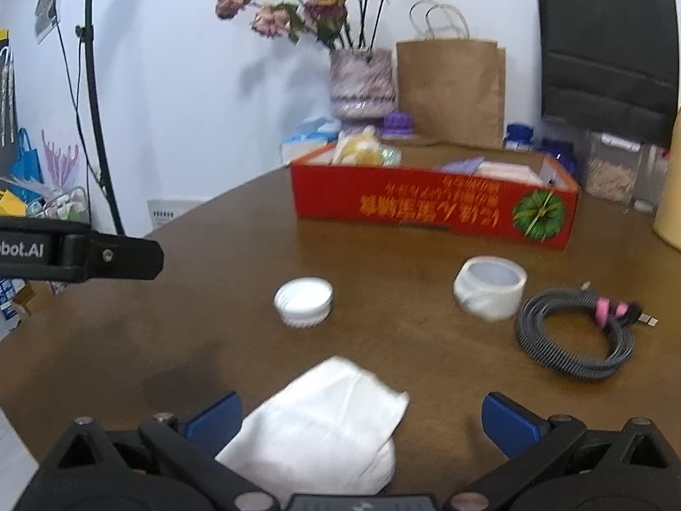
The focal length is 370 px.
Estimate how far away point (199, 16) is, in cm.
70.5
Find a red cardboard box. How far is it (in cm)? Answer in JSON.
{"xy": [413, 192], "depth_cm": 37.4}
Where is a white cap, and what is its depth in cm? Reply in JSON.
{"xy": [303, 302], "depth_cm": 25.5}
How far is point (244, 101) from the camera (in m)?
0.824
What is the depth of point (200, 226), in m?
0.440
